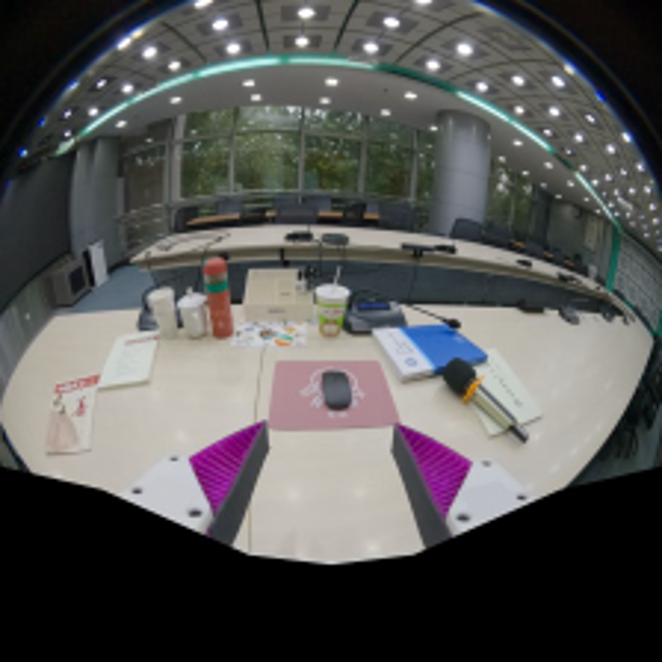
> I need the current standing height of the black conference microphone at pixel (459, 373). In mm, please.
69
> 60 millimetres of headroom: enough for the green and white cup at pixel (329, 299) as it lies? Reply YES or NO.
NO
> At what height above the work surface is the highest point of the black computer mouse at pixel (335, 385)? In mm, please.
20
